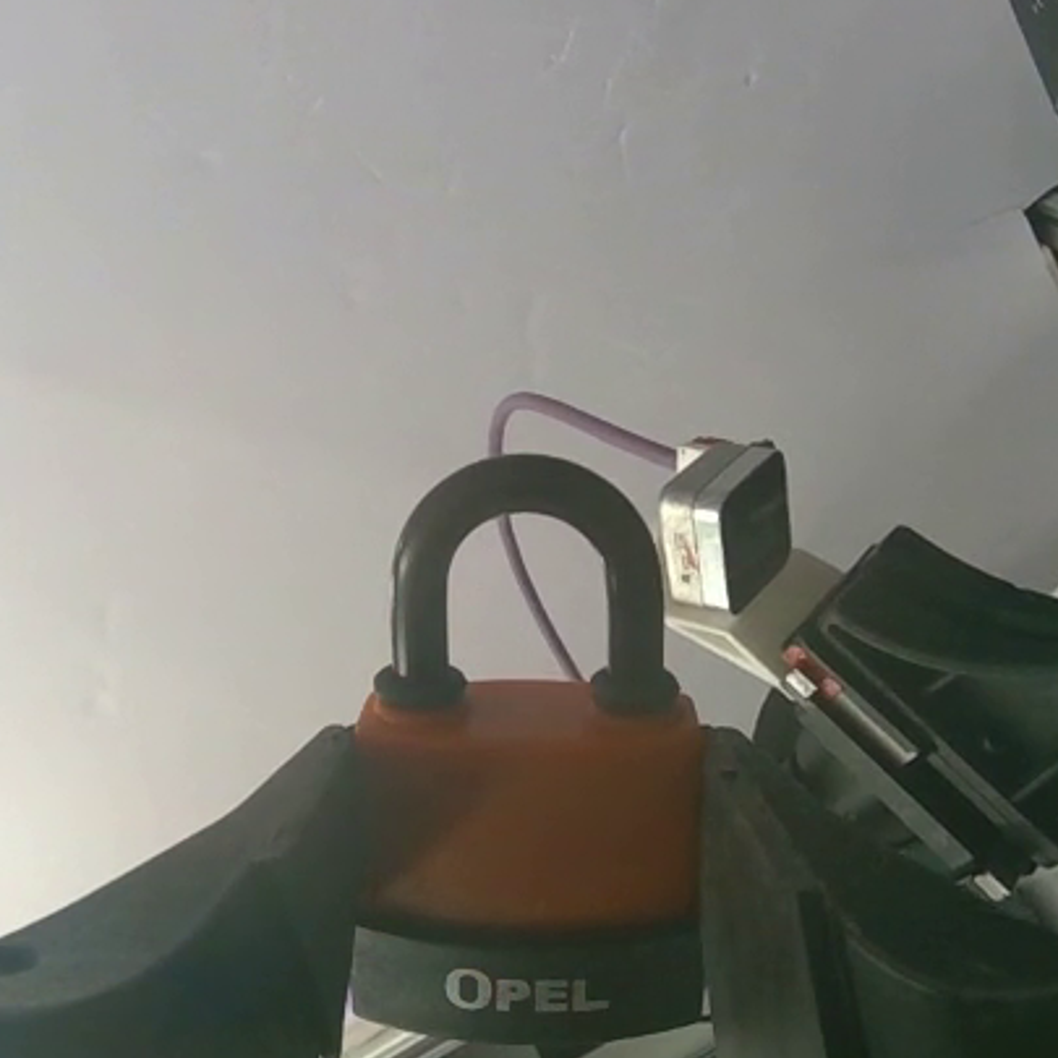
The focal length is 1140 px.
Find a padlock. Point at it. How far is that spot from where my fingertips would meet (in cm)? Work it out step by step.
Where the fingertips would meet: pixel (536, 742), depth ≈ 14.9 cm
Padlock: pixel (529, 944), depth ≈ 13.6 cm
Ahead = object depth - fingertip depth = 13.6 - 14.9 = -1.3 cm
Right of the fingertips ≈ -0.1 cm
Down from the fingertips ≈ 2.3 cm
Straight-line distance = √(ahead² + right² + down²) = √((-1.3)² + (-0.1)² + 2.3²) = 2.6 cm
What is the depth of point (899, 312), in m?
0.744
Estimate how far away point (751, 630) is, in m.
0.352
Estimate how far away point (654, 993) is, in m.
0.138
